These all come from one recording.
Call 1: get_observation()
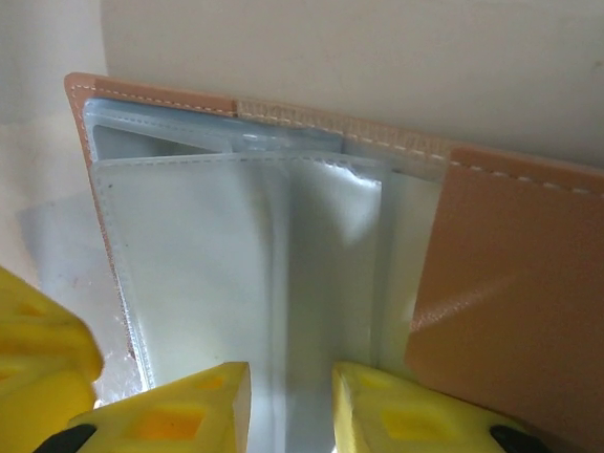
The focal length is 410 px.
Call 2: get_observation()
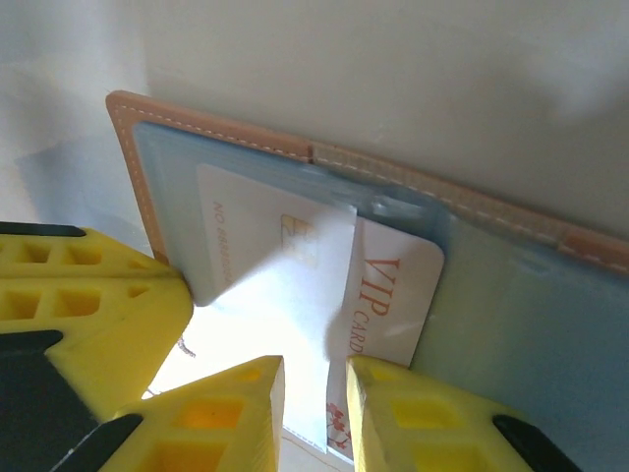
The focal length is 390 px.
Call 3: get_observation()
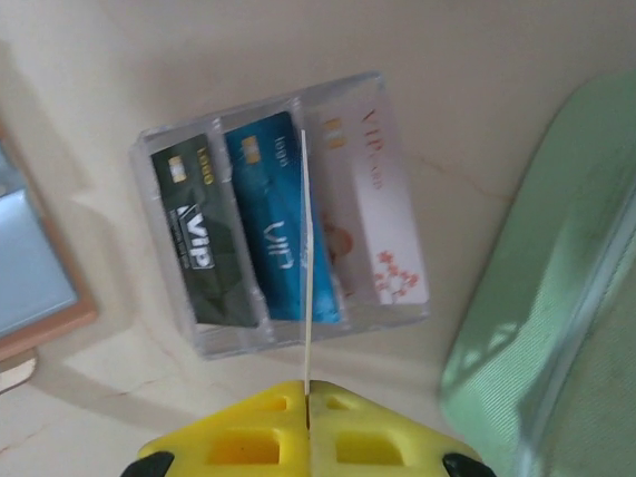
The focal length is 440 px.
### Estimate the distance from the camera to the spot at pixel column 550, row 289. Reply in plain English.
In this image, the depth of the spot at pixel column 550, row 289 is roughly 7.6 inches.

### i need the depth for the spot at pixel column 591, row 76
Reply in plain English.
From the lens, the spot at pixel column 591, row 76 is about 9.6 inches away.

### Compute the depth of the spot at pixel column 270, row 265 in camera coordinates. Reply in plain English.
The camera sees the spot at pixel column 270, row 265 at a depth of 7.8 inches.

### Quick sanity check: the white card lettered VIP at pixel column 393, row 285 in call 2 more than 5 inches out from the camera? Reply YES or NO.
NO

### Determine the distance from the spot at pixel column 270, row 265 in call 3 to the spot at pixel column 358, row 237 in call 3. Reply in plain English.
A string stretched from the spot at pixel column 270, row 265 in call 3 to the spot at pixel column 358, row 237 in call 3 would measure 1.7 inches.

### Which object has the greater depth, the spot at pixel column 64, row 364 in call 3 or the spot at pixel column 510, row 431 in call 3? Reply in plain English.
Of the spot at pixel column 64, row 364 in call 3 and the spot at pixel column 510, row 431 in call 3, the one with the larger depth is the spot at pixel column 64, row 364 in call 3.

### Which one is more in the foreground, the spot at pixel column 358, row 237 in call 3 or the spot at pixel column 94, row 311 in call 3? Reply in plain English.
Between the spot at pixel column 94, row 311 in call 3 and the spot at pixel column 358, row 237 in call 3, the nearer to the camera turns out to be the spot at pixel column 358, row 237 in call 3.

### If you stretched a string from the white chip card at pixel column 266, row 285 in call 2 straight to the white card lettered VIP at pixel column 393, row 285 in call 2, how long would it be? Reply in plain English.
distance from the white chip card at pixel column 266, row 285 in call 2 to the white card lettered VIP at pixel column 393, row 285 in call 2 is roughly 1.3 inches

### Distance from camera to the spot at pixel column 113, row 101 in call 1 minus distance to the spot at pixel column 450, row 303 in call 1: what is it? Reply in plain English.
From the camera, the spot at pixel column 113, row 101 in call 1 is more distant than the spot at pixel column 450, row 303 in call 1 by 1.4 inches.

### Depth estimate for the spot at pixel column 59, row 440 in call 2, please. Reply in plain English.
The spot at pixel column 59, row 440 in call 2 appears at a camera distance of 3.6 inches.

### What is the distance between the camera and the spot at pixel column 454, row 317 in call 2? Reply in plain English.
In camera coordinates, the spot at pixel column 454, row 317 in call 2 has a depth of 2.7 inches.

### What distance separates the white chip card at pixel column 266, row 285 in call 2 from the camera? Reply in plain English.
From where the picture was taken, the white chip card at pixel column 266, row 285 in call 2 is about 3.7 inches away.

